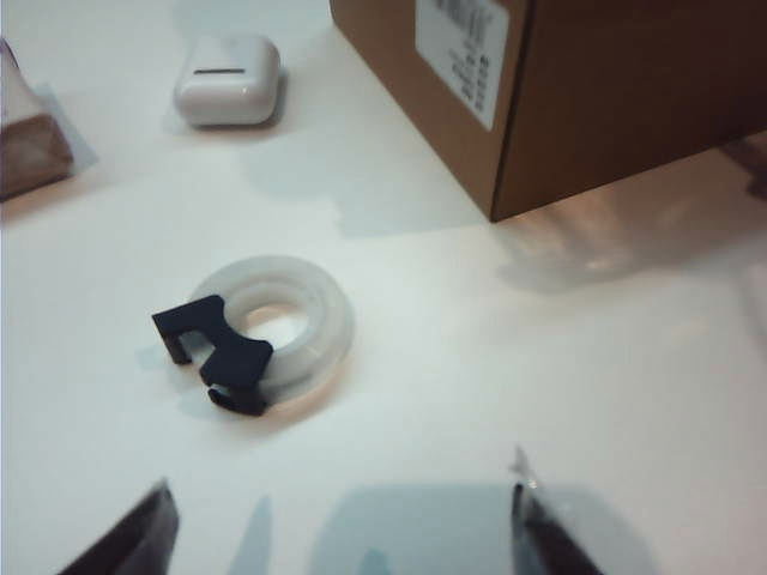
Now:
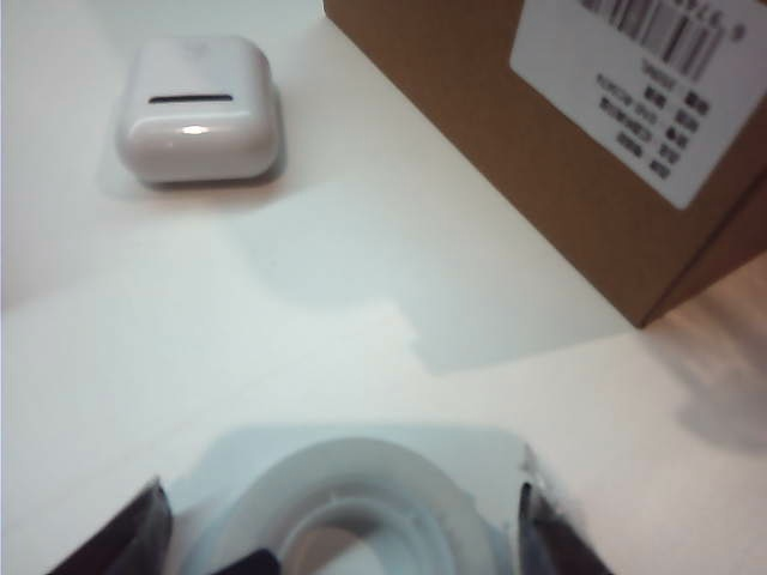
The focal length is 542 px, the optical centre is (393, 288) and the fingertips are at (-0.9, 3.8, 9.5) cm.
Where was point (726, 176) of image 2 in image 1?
[501, 105]
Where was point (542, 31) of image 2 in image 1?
[425, 24]
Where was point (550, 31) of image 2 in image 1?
[429, 24]
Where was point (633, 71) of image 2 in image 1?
[461, 45]
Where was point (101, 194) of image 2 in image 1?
[163, 132]
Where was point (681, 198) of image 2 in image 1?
[489, 123]
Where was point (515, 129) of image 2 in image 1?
[423, 91]
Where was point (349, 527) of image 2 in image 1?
[280, 307]
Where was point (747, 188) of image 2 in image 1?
[509, 111]
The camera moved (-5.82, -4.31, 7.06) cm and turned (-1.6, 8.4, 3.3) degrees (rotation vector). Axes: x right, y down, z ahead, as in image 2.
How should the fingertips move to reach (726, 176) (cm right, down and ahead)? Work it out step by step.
Same point in image 1: (501, 105)
Lens distortion: small
Corrected for the turn = (501, 105) rotated by (1.6, -8.4, -3.3) degrees = (410, 88)
Parallax in x = 410 - 726 = -316 px
Pixels from centre = 410 - 393 = 17 px
Depth = (focal length * move right - pixels from centre * move ahead) / parallax = (542 * (-5.82) - 17 * 7.06) / (-316) = (-3154.44 - 120.02) / (-316) = -3274.46 / (-316) = 10.4 cm
Right of the camera = (x - centre x) * depth / focal length = (726 - 393) * 10.4 / 542 = 6.4 cm
Down from the camera = (y - centre y) * depth / focal length = (176 - 288) * 10.4 / 542 = -2.1 cm
From the fingertips = (right, down, depth) - fingertips = (6.4, -2.1, 10.4) - (-0.9, 3.8, 9.5) = (7.3, -5.9, 0.9) cm
Would closing now pinch that exact spot? no
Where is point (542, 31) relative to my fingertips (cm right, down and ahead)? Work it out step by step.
Same point in image 1: (425, 24)
Lens distortion: small
Corrected for the turn = (425, 24) rotated by (1.6, -8.4, -3.3) degrees = (329, 5)
Parallax in x = 329 - 542 = -213 px
Pixels from centre = 329 - 393 = -64 px
Depth = (focal length * move right - pixels from centre * move ahead) / parallax = (542 * (-5.82) - (-64) * 7.06) / (-213) = (-3154.44 - (-451.84)) / (-213) = -2702.6 / (-213) = 12.7 cm
Right of the camera = (x - centre x) * depth / focal length = (542 - 393) * 12.7 / 542 = 3.5 cm
Down from the camera = (y - centre y) * depth / focal length = (31 - 288) * 12.7 / 542 = -6.0 cm
From the fingertips = (right, down, depth) - fingertips = (3.5, -6.0, 12.7) - (-0.9, 3.8, 9.5) = (4.4, -9.8, 3.2) cm
Would closing now pinch that exact spot? no
